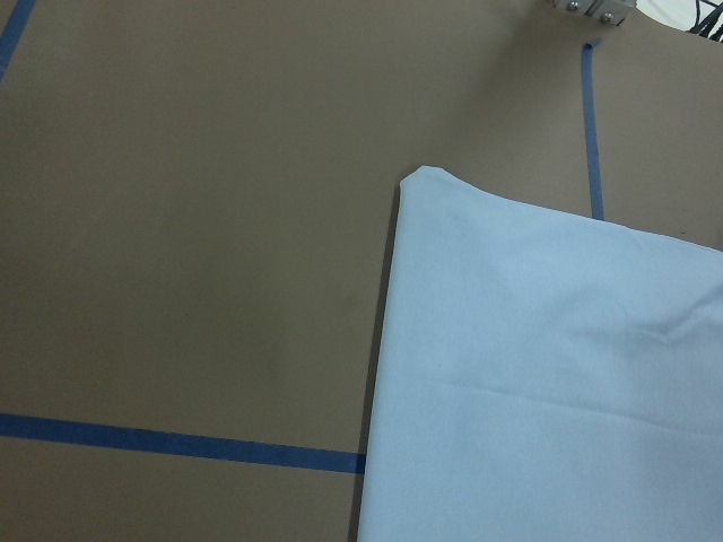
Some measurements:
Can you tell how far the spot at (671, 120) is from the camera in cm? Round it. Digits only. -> 43
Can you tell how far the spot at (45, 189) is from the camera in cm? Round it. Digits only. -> 29
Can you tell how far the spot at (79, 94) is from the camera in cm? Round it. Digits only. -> 31
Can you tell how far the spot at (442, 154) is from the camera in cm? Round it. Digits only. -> 36
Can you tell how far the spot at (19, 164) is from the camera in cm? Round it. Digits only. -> 29
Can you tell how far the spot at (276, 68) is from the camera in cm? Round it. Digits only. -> 35
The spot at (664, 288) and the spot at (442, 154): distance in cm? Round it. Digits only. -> 18
